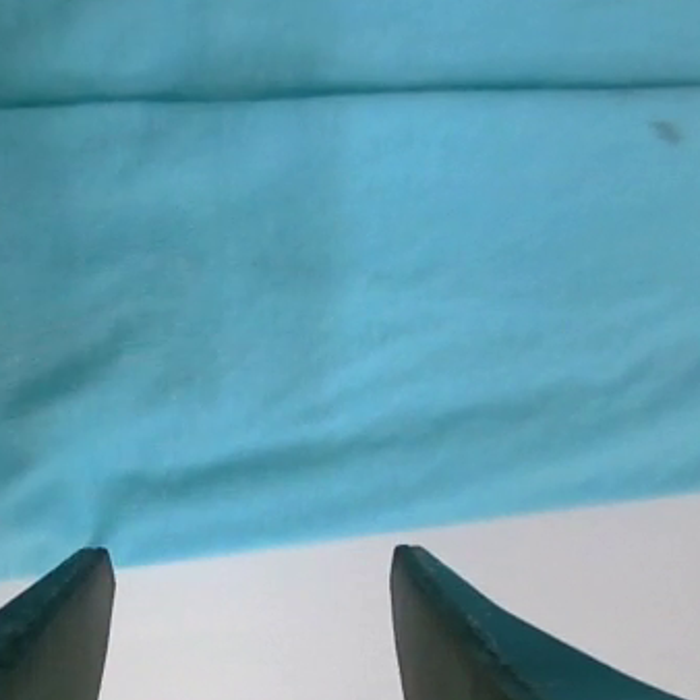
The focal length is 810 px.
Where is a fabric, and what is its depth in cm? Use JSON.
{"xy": [170, 330], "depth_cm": 18.3}
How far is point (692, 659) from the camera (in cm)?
28.2
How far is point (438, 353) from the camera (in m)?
0.201
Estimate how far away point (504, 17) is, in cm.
16.9
